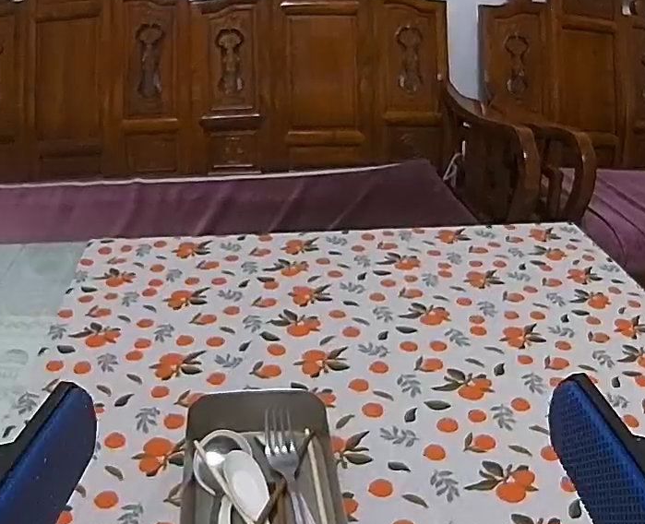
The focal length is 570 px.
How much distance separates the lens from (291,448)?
19.95 inches

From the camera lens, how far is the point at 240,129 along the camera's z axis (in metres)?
1.46

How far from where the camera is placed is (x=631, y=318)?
2.270 ft

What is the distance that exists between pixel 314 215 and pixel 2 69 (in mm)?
1001

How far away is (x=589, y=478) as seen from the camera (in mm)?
94

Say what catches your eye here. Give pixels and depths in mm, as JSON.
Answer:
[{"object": "clothed counter", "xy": [510, 336], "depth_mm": 667}, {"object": "metal tray", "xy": [268, 506], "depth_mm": 420}]

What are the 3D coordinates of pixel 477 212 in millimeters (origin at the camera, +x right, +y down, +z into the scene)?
(348, -108, 1239)

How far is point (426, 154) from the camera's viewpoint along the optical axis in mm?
1514

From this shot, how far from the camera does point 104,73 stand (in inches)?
54.76

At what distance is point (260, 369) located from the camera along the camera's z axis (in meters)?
0.61

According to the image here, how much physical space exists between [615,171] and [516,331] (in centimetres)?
110.2

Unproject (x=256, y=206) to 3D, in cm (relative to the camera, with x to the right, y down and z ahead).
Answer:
(-14.7, -12.5, 126.8)

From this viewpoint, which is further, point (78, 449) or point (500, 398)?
point (500, 398)

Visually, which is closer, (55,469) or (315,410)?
(55,469)

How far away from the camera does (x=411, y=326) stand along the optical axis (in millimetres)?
689

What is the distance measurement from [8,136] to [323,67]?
90.6 cm

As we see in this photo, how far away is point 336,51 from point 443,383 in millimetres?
1090

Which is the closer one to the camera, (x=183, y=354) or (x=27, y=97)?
(x=183, y=354)
